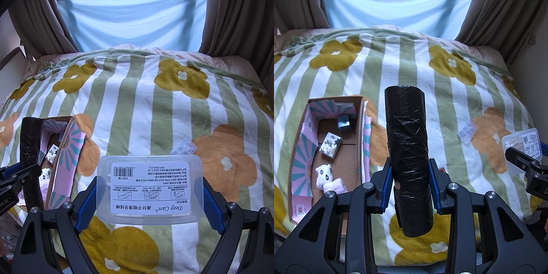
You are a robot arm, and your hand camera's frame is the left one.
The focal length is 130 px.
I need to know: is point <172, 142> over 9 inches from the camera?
yes

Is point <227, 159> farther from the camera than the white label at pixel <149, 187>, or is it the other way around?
point <227, 159>

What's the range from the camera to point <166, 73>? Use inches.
20.6 inches

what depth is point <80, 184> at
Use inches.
13.9 inches

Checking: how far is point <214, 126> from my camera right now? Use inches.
15.4 inches

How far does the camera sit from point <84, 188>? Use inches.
13.7 inches

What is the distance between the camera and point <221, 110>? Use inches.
15.5 inches

